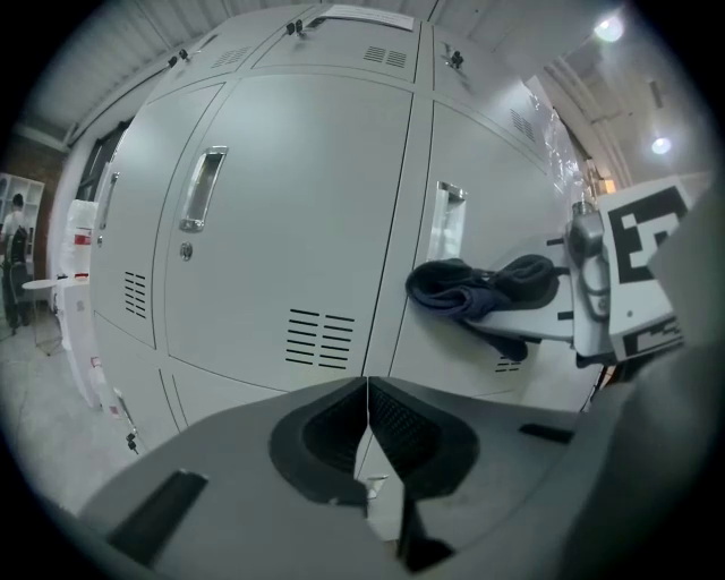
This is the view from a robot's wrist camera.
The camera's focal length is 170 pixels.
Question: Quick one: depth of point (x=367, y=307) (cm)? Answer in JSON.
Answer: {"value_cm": 17.4}

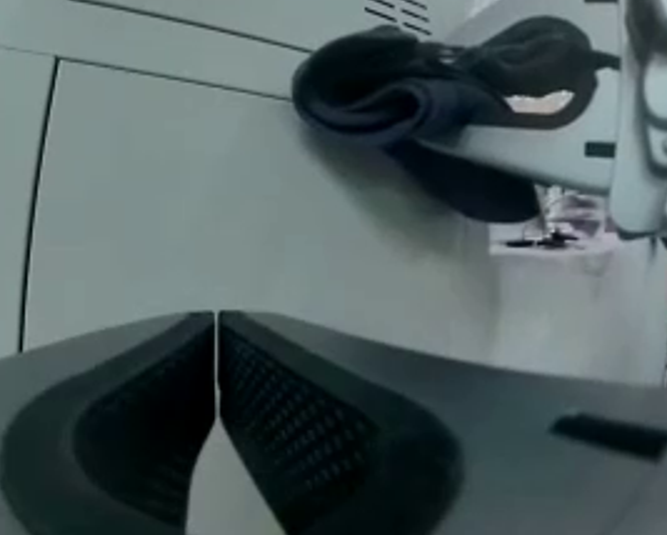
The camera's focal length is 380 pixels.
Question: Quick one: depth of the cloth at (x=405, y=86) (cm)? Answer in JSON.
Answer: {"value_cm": 14.6}

